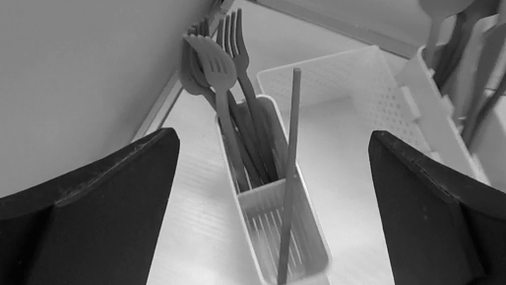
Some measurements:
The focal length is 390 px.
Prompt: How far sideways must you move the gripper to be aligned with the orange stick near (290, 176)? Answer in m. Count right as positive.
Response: +0.007

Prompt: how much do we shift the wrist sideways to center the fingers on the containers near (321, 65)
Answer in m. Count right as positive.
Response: +0.035

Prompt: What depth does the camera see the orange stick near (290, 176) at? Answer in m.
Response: 0.247

